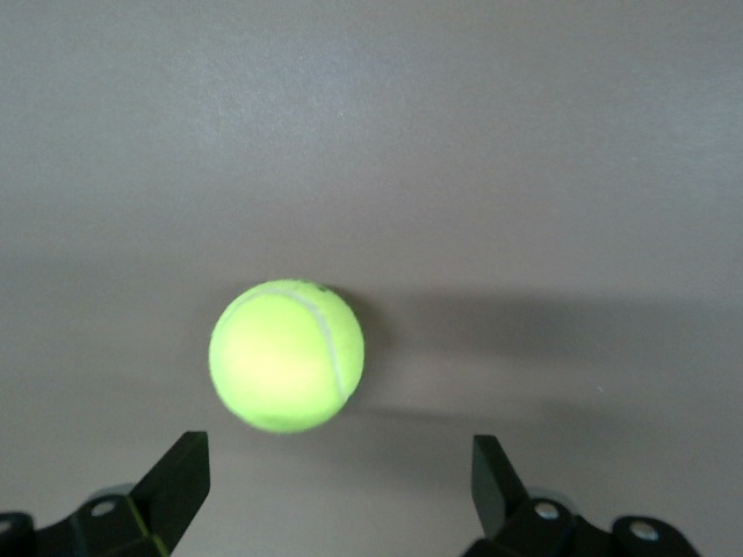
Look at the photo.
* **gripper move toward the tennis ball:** 2 centimetres left, 3 centimetres up and 2 centimetres forward
